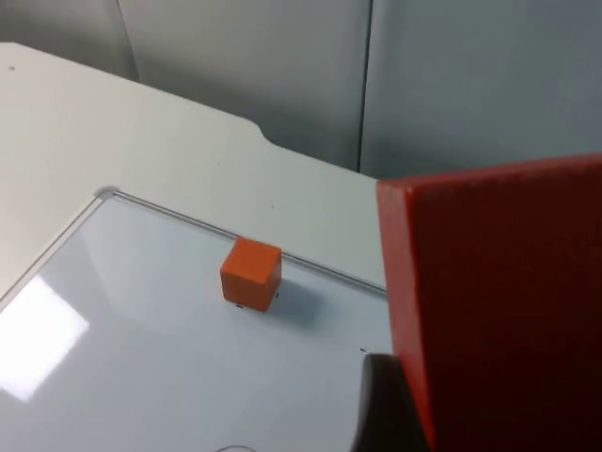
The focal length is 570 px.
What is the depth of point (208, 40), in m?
0.79
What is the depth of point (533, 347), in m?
0.09
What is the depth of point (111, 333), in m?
0.59
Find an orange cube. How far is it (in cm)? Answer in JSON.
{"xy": [251, 268], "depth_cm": 57.3}
